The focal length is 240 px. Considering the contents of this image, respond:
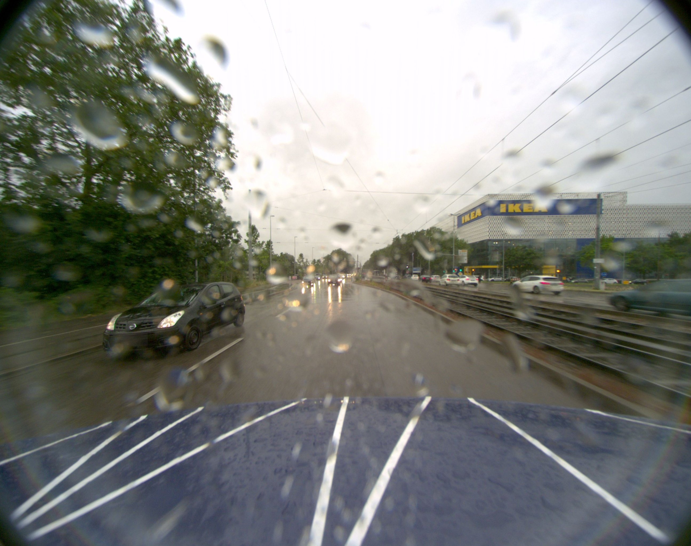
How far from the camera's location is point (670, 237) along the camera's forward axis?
7442 cm

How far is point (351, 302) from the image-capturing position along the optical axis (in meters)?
14.4

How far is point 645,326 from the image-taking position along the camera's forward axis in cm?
843

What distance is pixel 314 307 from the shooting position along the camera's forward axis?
39.7 feet

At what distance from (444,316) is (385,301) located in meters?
4.15

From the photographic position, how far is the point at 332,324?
7921 mm

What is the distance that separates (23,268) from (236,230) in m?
12.1

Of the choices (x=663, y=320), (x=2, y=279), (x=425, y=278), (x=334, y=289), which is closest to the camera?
(x=663, y=320)

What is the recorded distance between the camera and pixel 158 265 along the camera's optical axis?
12.8 m

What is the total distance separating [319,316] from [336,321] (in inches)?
45.0

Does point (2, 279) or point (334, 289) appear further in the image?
point (334, 289)

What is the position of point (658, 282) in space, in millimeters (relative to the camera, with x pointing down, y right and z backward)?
(1877, 81746, -63604)

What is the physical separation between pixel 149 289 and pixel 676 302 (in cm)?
2190

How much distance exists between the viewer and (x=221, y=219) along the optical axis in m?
19.1

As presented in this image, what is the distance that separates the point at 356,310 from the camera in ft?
36.3

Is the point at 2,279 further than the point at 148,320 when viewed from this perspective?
Yes

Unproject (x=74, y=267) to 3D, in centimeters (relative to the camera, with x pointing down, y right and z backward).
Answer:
(-32, -1097, -977)

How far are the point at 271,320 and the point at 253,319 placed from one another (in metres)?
0.63

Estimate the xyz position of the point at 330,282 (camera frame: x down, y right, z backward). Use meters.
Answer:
(1.04, -2.42, -35.07)

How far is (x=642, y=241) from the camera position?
74.4 m

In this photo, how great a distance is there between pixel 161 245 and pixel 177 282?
3.34 metres

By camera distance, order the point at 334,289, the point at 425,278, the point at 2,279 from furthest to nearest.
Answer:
1. the point at 425,278
2. the point at 334,289
3. the point at 2,279

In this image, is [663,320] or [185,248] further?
[185,248]
